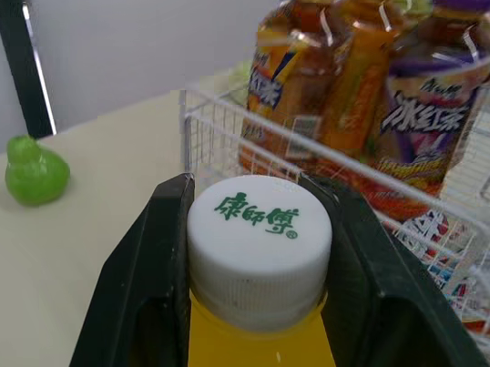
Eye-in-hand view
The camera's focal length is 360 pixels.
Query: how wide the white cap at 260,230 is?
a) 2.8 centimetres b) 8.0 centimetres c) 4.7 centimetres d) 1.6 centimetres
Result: a
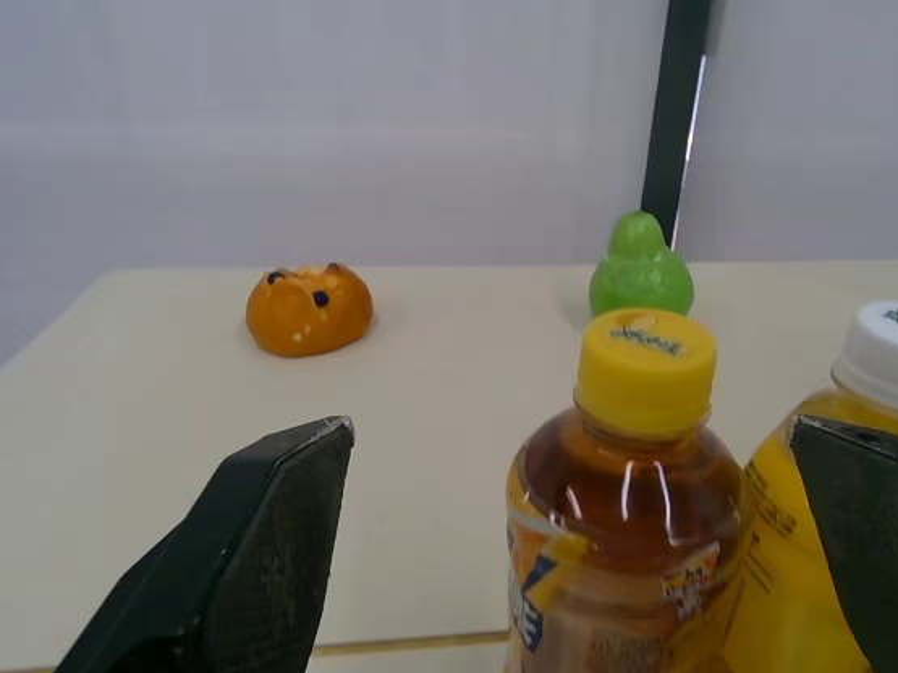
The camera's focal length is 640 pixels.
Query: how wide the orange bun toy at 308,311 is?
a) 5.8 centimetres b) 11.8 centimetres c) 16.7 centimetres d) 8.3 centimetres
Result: d
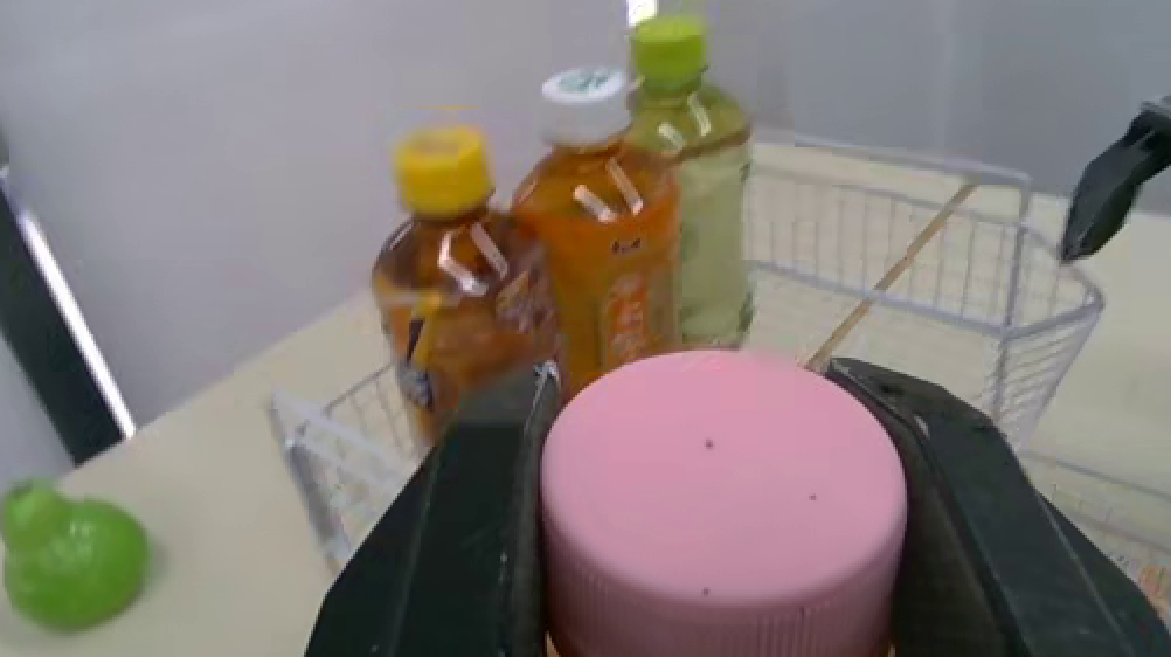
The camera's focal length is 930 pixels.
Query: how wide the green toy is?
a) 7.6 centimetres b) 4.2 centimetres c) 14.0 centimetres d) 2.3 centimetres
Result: a
